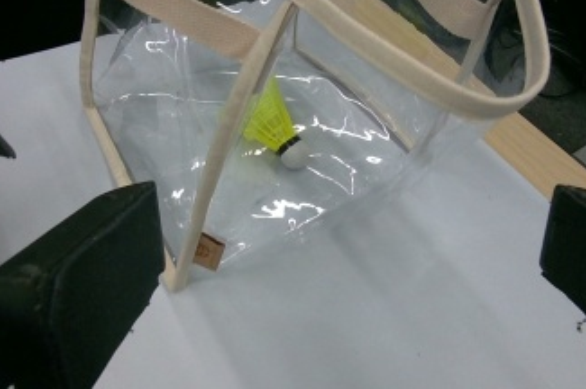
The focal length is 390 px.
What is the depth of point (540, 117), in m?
1.35
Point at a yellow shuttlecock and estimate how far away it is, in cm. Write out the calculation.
Position in the image: (269, 130)
Edges: (250, 140), (291, 120)
Span in pixels = √((291 - 250)² + (140 - 120)²) = 46 px
Actual span ≈ 4.1 cm
Depth = focal length · actual span / span in pixels = 390 · 4.1 / 46 = 34.8 cm
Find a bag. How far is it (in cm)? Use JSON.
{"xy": [303, 72], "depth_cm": 42.3}
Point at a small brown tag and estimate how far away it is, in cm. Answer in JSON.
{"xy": [208, 254], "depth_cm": 25.7}
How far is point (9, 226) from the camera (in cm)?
28.8
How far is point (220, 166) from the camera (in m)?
0.22
